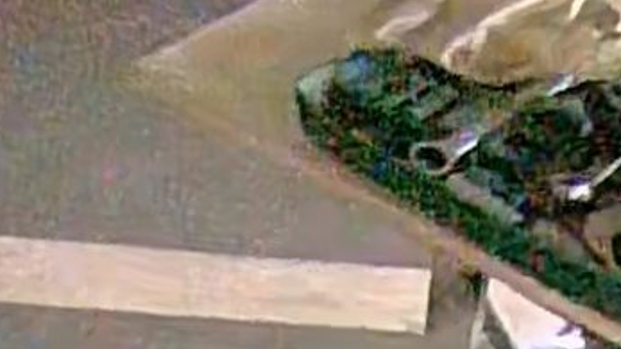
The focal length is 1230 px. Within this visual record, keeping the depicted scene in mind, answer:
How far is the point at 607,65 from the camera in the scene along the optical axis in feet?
3.041

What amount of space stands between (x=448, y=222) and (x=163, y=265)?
1222 millimetres

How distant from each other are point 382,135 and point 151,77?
0.206 m

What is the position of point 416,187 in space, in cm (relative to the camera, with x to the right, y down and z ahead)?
(7.6, 0.9, 88.4)

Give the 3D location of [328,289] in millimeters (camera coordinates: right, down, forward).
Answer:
(29, 173, 1899)

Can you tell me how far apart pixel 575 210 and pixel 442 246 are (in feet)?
0.390

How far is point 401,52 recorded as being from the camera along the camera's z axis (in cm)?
92.3

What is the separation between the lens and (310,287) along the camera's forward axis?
1.918 m

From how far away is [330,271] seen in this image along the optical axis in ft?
6.195

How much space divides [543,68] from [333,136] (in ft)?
0.552

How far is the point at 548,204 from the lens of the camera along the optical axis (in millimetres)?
846

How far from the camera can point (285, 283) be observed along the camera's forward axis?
6.374 feet

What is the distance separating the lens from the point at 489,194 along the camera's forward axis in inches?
34.05

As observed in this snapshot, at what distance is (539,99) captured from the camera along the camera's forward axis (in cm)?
89.8

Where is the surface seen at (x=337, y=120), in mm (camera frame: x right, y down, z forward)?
(20, -40, 924)

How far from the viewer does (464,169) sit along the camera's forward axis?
864 millimetres
